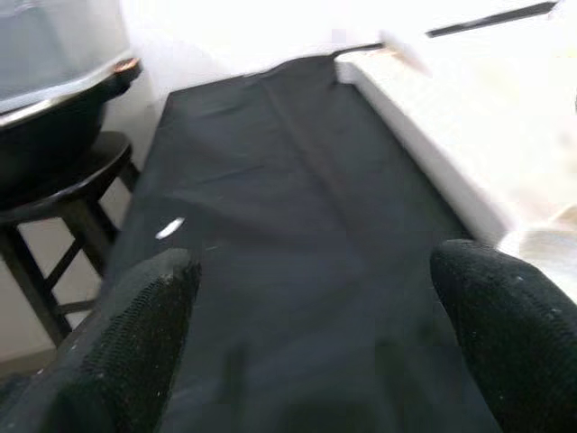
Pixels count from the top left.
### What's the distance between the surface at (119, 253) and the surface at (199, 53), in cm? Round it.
48

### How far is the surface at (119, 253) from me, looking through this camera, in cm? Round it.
32

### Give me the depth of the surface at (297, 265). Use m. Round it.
0.27

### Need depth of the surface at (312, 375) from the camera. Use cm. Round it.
21

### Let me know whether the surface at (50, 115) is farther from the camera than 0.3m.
Yes

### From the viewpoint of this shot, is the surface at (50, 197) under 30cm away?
No

